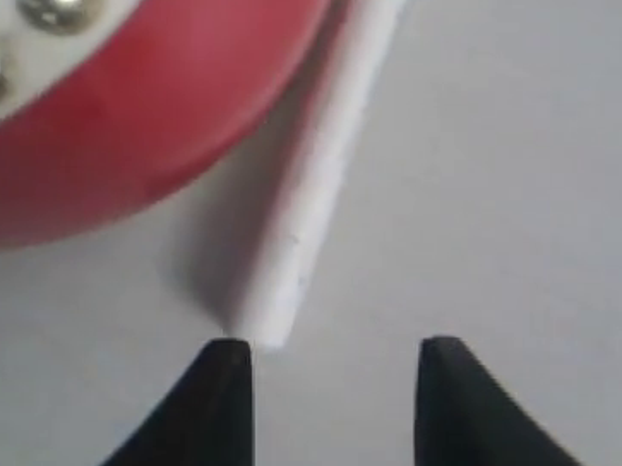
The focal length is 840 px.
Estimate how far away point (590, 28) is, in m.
0.18
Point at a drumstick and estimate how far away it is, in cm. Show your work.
Position in the image: (324, 165)
Edge pixels: (329, 52), (378, 70)
Span in pixels = √((378 − 329)² + (70 − 52)²) = 52 px
True span ≈ 1.1 cm
Depth = focal length × true span ÷ span in pixels = 840 × 1.1 ÷ 52 = 17.8 cm
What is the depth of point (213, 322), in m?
0.18
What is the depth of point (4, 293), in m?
0.19
